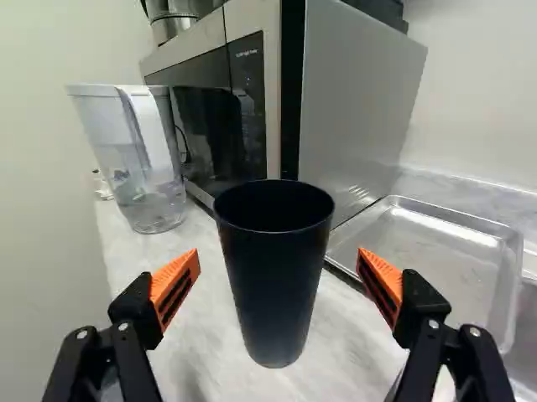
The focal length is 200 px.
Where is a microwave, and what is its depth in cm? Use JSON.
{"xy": [352, 108], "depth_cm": 26.0}
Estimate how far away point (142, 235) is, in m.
0.392
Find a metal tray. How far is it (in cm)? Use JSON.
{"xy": [436, 243], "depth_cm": 35.5}
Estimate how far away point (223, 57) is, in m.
0.224
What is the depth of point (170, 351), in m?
0.207
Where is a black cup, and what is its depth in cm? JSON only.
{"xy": [273, 285], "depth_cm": 13.1}
